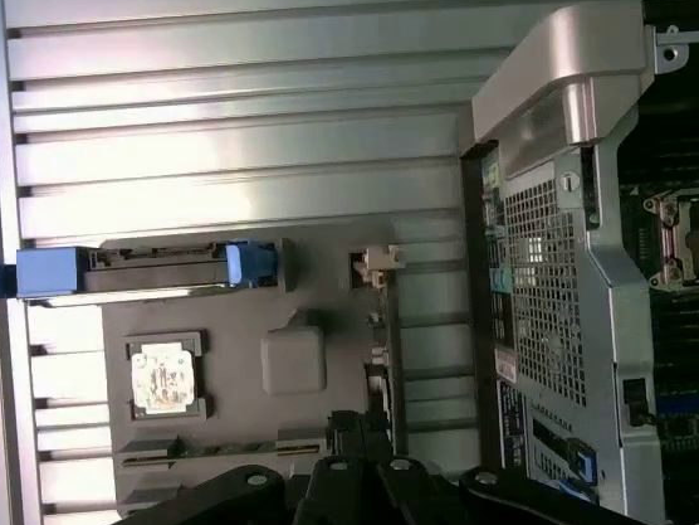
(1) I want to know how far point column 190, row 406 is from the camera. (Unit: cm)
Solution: about 34.6 centimetres
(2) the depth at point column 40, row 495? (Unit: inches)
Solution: about 14.3 inches
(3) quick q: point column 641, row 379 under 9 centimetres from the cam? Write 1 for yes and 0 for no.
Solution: 0
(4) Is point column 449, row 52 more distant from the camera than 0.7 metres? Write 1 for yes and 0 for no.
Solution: 0
